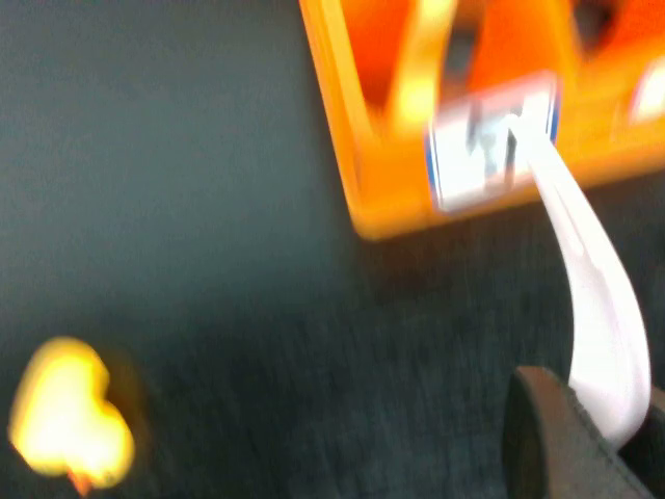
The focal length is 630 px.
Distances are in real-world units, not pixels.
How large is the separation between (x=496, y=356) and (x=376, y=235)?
0.088 metres

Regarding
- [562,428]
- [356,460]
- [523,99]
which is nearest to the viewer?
[562,428]

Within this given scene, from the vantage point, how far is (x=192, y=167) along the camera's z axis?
1.119 feet

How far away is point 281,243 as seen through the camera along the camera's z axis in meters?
0.335

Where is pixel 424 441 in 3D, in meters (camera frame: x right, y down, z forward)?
(0.048, 0.093, 0.319)

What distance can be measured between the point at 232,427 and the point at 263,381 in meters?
0.028

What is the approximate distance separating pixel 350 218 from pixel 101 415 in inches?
6.16

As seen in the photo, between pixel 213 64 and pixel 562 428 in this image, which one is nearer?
pixel 562 428

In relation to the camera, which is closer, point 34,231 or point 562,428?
point 562,428

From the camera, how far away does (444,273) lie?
33.1 cm

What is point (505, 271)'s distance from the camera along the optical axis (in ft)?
1.086

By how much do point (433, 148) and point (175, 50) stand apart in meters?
0.205

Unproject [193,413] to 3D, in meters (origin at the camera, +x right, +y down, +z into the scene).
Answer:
(-0.069, 0.079, 0.322)

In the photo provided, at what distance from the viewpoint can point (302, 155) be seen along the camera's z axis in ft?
1.119

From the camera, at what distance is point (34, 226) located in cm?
33.9

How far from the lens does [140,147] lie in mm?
343

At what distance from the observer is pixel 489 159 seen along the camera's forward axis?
0.206 meters
